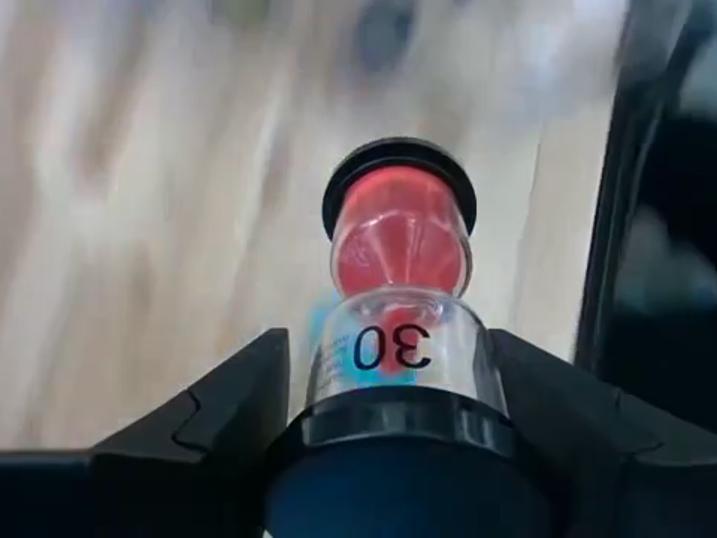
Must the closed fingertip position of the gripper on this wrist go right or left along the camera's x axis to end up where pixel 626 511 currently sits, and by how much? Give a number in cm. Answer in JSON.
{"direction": "right", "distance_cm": 2.8}

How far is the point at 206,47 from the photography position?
29.9 centimetres

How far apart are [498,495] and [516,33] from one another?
1.170 ft

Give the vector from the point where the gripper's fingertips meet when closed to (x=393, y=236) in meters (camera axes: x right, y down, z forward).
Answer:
(0.003, -0.028, 0.010)

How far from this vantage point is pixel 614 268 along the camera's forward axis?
1.130 feet

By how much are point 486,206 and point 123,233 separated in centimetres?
23.0

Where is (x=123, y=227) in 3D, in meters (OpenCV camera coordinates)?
(-0.138, -0.024, 0.276)

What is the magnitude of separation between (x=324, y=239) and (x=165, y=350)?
0.12 m

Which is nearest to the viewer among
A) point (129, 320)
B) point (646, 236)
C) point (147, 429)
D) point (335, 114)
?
point (147, 429)

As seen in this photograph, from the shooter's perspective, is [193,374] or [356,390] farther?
[193,374]

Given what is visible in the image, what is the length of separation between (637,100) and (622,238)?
10.1 cm

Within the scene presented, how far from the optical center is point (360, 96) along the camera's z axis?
31.8 centimetres

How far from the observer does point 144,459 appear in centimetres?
4.6

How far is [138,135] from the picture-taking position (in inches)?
11.17

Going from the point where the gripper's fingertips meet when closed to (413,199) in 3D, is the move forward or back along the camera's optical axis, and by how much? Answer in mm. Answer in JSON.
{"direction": "forward", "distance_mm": 19}

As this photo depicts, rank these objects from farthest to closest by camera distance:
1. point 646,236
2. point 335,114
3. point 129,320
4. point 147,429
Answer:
1. point 646,236
2. point 335,114
3. point 129,320
4. point 147,429

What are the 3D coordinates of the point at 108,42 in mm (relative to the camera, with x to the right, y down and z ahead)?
(-152, -138, 286)

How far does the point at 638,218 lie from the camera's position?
35.1 cm

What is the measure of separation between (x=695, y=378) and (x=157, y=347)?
0.36 meters

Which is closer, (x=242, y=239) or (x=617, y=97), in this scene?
(x=242, y=239)

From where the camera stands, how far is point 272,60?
1.010 ft

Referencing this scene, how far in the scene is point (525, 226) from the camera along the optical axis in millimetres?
333

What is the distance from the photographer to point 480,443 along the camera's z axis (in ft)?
0.22

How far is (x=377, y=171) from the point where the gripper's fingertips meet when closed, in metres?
0.06

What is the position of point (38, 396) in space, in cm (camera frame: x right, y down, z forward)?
(-17.7, 7.0, 25.5)

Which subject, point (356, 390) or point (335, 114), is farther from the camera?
point (335, 114)

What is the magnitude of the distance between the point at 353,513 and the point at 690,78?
1.375ft
